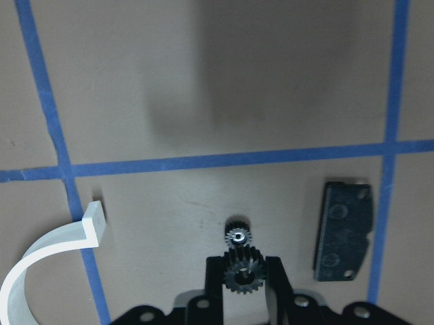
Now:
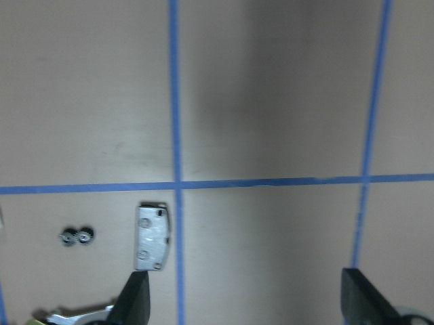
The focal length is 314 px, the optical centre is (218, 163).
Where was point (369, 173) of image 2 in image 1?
out of view
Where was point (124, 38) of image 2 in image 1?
out of view
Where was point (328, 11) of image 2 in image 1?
out of view
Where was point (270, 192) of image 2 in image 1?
out of view
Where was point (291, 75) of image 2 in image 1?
out of view
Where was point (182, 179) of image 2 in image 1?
[397, 138]
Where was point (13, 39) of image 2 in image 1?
out of view
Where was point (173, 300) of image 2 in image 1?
hidden
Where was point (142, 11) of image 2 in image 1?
out of view
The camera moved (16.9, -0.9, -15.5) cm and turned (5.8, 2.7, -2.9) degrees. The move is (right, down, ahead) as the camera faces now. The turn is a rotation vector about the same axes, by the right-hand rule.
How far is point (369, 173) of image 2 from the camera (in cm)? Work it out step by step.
Same point in image 1: out of view, so can't triangulate
Depth: about 40.8 cm
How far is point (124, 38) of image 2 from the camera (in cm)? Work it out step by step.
Same point in image 1: out of view, so can't triangulate
Depth: about 35.2 cm
